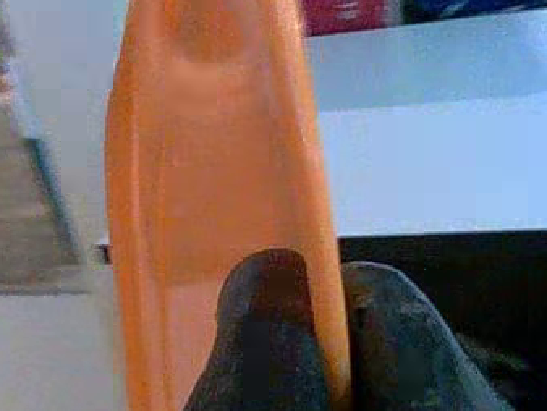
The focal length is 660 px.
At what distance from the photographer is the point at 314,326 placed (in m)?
0.072

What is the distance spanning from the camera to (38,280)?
0.599 m

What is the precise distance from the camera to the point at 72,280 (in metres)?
0.589

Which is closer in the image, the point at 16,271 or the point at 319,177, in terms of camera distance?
the point at 319,177

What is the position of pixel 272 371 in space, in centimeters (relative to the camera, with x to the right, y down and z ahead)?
(0.0, 1.6, 6.4)

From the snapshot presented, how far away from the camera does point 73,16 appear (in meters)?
0.469

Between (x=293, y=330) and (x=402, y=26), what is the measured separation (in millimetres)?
902

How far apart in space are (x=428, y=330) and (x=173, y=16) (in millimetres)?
117

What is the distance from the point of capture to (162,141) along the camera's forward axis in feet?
0.589

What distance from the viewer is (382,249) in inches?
13.43

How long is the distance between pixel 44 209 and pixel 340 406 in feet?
1.719

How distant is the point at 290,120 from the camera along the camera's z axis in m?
0.077

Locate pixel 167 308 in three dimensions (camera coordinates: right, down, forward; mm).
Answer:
(-31, 30, 191)

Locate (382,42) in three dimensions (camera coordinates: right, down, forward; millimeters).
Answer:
(138, -205, 836)

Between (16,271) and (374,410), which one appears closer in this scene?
(374,410)

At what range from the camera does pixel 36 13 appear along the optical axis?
0.476 meters

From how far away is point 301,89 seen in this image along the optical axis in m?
0.076

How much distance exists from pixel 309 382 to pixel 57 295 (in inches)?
22.95
